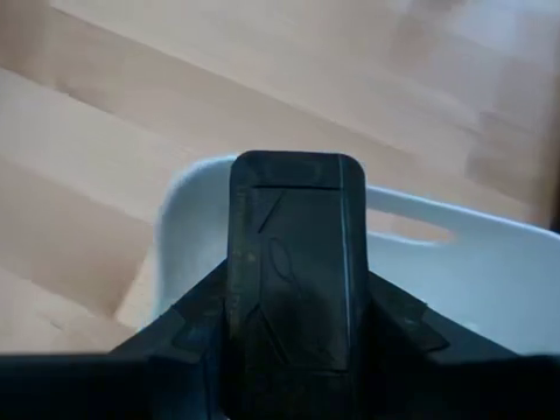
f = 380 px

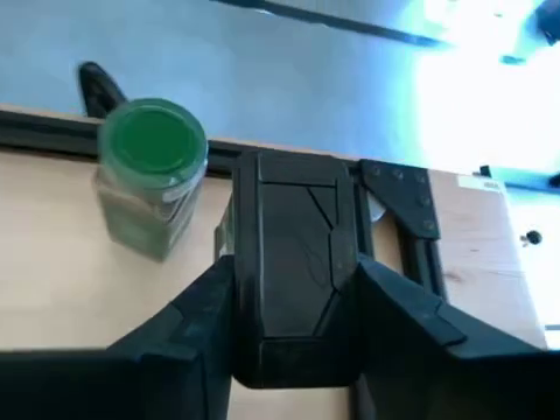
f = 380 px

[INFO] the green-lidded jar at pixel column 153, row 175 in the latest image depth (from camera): 15.5 centimetres
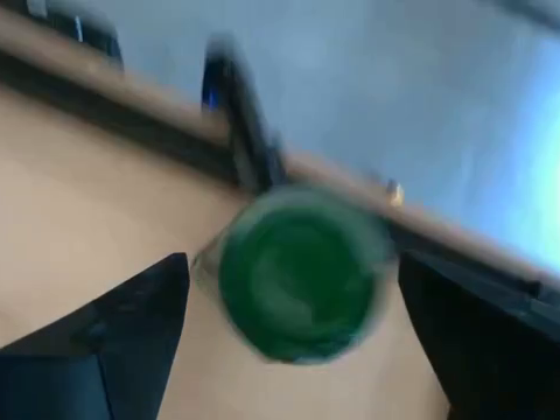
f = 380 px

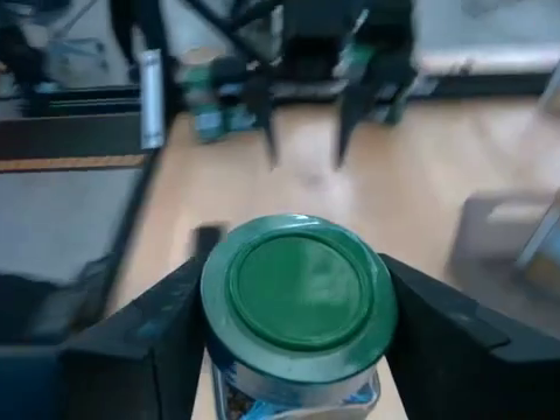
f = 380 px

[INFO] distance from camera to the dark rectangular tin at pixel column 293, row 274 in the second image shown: 9.0 centimetres
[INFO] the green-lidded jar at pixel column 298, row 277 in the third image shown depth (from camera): 9.6 centimetres
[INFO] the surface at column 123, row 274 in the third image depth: 18.4 centimetres
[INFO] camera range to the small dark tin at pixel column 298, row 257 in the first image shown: 7.9 centimetres
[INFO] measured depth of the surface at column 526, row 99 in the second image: 200.1 centimetres
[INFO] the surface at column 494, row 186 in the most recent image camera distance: 49.9 centimetres
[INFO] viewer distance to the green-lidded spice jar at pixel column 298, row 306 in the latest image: 8.0 centimetres
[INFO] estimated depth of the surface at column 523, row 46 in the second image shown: 218.9 centimetres
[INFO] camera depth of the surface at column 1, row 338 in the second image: 19.9 centimetres
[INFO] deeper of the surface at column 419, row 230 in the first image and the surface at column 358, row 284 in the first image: the surface at column 419, row 230 in the first image
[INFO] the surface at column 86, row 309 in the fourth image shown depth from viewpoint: 33.5 centimetres
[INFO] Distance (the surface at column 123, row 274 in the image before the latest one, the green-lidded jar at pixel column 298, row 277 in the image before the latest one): 12.2 centimetres
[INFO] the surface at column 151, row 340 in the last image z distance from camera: 5.9 centimetres
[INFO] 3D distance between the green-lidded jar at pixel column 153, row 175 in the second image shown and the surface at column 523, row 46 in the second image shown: 263.3 centimetres
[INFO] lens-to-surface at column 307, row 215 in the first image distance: 8.3 centimetres
